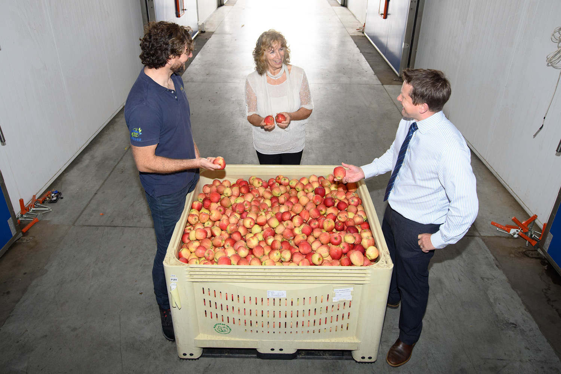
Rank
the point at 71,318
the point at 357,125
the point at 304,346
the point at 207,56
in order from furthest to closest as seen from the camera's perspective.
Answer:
the point at 207,56 → the point at 357,125 → the point at 71,318 → the point at 304,346

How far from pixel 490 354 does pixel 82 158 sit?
217 inches

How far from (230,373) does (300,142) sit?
2.03 meters

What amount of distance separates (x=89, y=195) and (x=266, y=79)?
291cm

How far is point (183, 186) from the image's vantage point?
115 inches

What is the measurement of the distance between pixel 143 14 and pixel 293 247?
23.3 ft

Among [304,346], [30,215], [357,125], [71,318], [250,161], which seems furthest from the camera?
[357,125]

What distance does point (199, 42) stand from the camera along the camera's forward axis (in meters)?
11.8

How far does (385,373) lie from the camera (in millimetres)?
2910

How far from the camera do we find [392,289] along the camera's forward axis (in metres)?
3.33

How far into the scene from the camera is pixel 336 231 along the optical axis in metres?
2.98

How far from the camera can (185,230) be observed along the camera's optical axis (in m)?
2.91

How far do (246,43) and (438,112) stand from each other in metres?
10.1

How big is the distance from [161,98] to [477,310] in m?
3.04

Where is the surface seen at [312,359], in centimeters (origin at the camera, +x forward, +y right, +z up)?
(302, 24, -129)

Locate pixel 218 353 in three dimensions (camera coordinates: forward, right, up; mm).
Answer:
(3002, -457, -1228)

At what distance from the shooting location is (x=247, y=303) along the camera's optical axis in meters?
2.50

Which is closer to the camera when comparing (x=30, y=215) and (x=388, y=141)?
(x=30, y=215)

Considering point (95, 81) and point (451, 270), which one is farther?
point (95, 81)

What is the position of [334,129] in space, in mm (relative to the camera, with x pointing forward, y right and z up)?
(6805, 905, 967)

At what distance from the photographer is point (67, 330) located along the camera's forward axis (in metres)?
3.22

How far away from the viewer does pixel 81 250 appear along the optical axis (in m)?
4.09

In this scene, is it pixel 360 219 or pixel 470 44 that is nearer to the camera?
pixel 360 219
